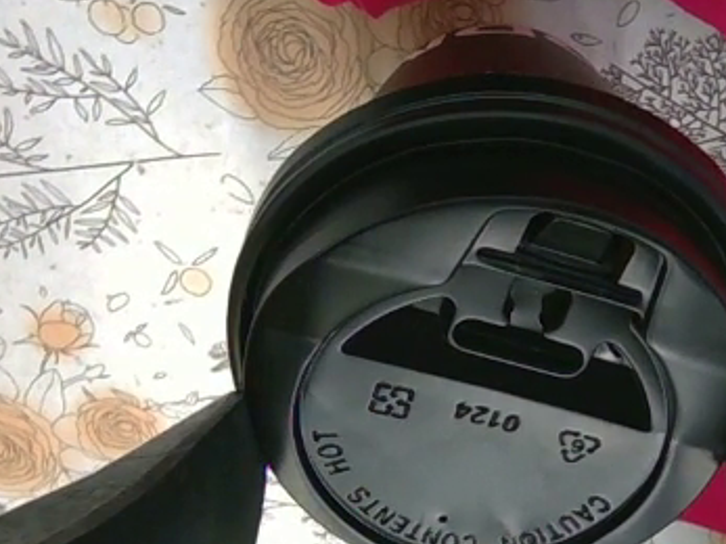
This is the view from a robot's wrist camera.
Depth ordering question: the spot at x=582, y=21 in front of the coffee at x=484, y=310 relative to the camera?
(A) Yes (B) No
B
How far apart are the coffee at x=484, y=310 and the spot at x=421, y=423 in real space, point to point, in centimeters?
2.2 cm
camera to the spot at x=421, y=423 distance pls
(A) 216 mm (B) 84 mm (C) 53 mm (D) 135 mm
D
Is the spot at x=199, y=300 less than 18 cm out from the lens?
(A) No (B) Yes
A
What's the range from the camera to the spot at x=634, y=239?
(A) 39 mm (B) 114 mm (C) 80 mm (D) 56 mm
B
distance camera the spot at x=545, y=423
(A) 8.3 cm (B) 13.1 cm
B
